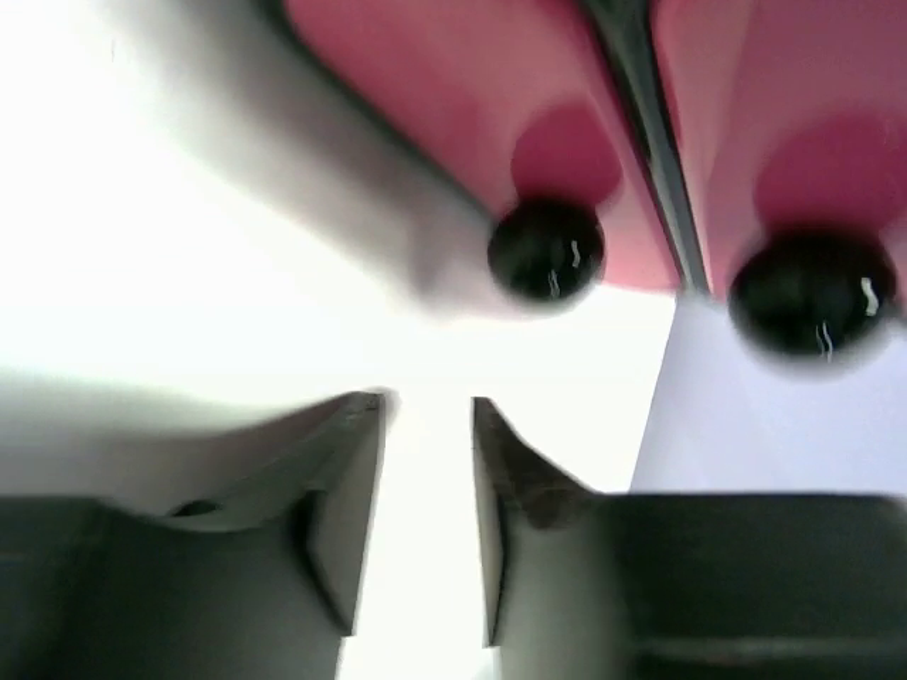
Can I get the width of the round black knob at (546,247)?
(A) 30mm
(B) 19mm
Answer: A
